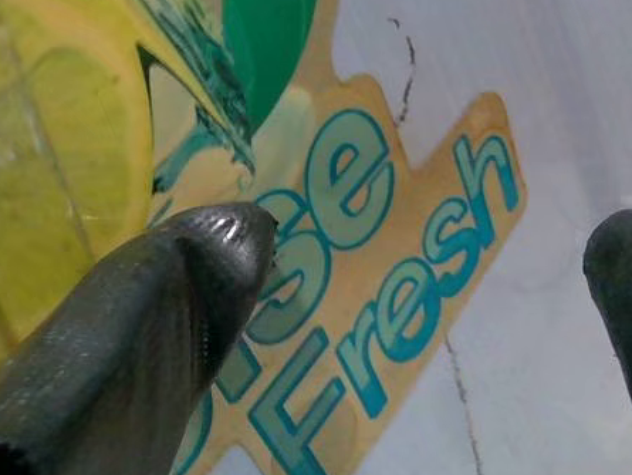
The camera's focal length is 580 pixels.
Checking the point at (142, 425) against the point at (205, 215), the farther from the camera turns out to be the point at (205, 215).
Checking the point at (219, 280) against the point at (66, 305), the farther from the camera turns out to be the point at (219, 280).
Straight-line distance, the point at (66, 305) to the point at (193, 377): 2.4cm.
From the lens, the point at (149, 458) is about 7.5cm away.
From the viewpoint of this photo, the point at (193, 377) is 8.6cm away.
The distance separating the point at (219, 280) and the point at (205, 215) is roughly 1.1cm.
